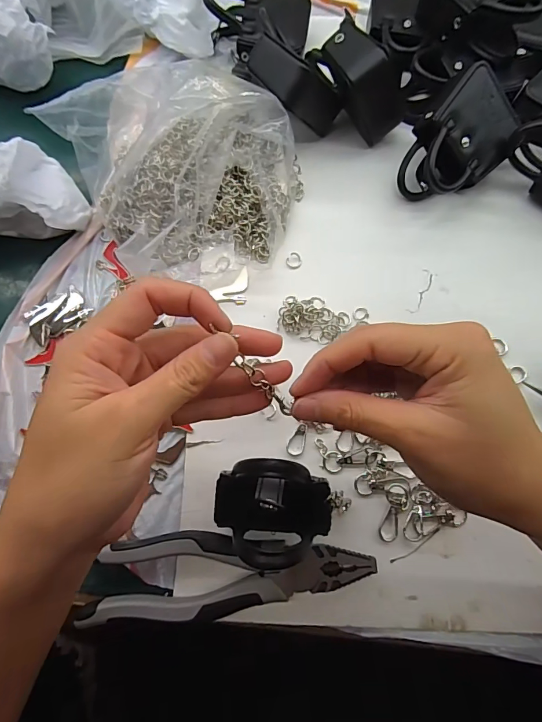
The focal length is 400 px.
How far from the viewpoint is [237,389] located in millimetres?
203

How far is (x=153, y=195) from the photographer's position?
33.5 centimetres

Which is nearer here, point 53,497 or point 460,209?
point 53,497

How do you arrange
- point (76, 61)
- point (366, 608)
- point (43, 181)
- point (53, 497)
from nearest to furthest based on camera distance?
point (53, 497) < point (366, 608) < point (43, 181) < point (76, 61)

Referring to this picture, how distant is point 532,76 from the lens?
1.170 feet

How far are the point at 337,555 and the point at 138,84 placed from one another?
0.45 meters

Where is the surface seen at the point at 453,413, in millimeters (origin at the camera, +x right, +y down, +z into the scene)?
(74, 21, 163)

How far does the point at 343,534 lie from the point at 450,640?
0.309ft

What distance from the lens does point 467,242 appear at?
13.51 inches

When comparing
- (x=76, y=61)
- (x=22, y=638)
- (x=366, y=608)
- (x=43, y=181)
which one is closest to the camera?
(x=22, y=638)

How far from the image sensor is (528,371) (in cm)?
31.2

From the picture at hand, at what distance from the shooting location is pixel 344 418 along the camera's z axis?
7.11 inches

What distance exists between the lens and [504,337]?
0.32m

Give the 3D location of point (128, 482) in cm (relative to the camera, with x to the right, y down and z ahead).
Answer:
(-5.6, 4.7, 15.6)

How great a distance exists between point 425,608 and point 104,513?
233 mm

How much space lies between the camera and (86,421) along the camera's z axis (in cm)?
15.1

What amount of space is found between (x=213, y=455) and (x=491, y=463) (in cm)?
19.8

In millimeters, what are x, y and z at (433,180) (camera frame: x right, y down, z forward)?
(129, -143, 318)

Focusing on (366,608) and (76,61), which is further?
(76,61)

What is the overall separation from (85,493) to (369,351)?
12.6 cm

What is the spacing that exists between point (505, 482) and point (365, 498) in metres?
0.14

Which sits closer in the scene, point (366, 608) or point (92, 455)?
point (92, 455)

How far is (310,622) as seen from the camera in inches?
10.67
